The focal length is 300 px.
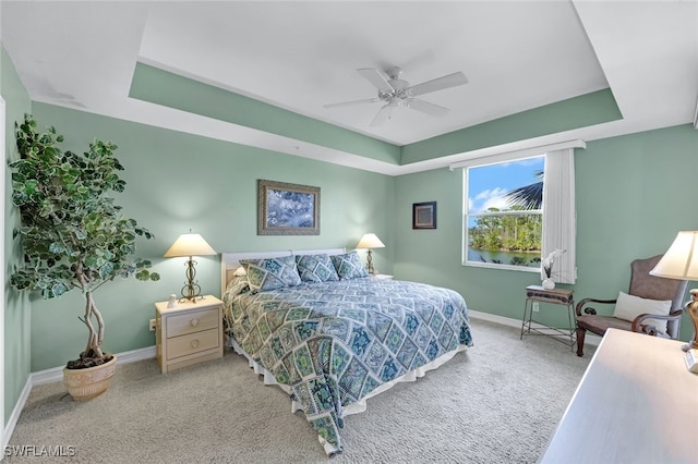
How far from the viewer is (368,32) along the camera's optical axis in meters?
2.18

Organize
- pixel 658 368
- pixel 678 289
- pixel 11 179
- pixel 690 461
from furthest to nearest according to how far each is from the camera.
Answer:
1. pixel 678 289
2. pixel 11 179
3. pixel 658 368
4. pixel 690 461

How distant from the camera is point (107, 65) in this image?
2.09 m

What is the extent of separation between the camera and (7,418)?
1897 mm

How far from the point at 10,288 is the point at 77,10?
1.79 meters

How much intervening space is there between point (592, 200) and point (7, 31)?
5216 mm

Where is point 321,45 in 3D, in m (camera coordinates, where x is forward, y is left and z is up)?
(2.33, 0.22, 1.45)

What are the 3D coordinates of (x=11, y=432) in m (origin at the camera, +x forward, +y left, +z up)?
(1.92, 2.16, -1.28)

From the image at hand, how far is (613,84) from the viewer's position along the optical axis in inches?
92.0

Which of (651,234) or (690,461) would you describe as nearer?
(690,461)

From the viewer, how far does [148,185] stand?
10.2 ft

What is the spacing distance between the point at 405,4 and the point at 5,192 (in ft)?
9.46

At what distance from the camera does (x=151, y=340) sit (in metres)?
3.14

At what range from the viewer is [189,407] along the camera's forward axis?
7.34 feet

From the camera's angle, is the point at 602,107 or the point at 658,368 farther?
the point at 602,107

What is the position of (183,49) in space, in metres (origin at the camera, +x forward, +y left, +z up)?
(2.41, 1.32, 1.46)

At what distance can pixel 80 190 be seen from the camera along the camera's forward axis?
217 cm

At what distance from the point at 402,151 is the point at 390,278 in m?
2.07

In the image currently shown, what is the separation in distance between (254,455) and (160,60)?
10.1ft

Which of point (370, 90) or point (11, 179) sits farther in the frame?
point (370, 90)

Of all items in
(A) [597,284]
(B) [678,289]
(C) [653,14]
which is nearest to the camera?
(C) [653,14]

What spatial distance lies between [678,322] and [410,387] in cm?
256

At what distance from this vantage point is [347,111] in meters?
3.61
